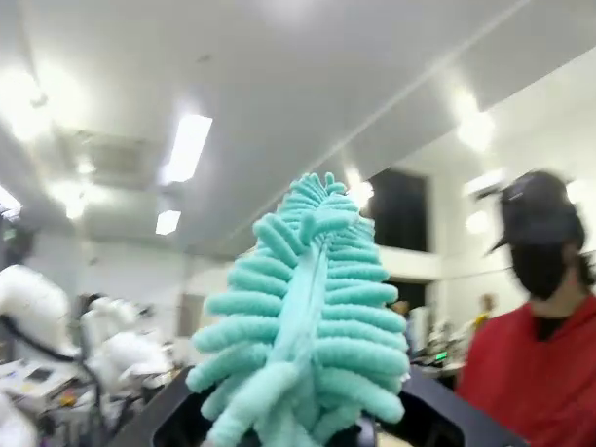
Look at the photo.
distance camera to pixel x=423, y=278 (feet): 23.6
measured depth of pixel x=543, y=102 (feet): 16.3
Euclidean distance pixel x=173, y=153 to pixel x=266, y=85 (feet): 3.8
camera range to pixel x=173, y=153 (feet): 8.7
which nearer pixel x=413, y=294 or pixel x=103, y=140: pixel x=103, y=140
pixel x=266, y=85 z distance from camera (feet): 6.1
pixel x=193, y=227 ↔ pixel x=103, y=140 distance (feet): 7.6
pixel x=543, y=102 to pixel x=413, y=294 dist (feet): 15.5
